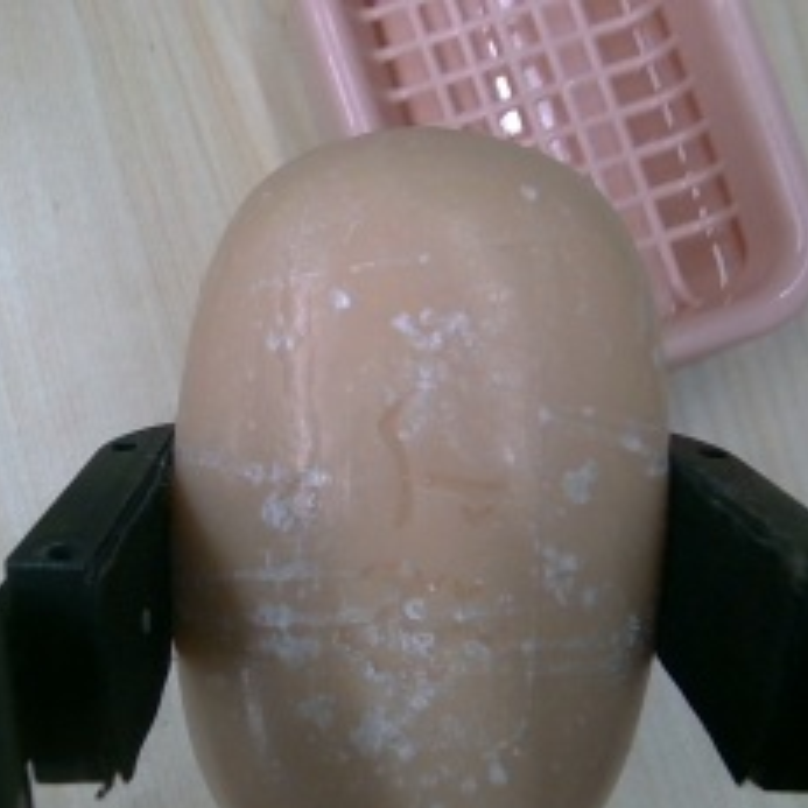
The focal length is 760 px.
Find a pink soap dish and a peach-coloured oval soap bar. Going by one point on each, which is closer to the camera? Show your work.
Pink soap dish: at (624, 82), depth ≈ 16.8 cm
Peach-coloured oval soap bar: at (421, 466), depth ≈ 7.2 cm
Compare the depths: 7.2 < 16.8
Closer to the camera: peach-coloured oval soap bar
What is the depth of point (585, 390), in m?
0.075
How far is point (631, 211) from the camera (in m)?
0.168
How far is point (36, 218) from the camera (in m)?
0.185
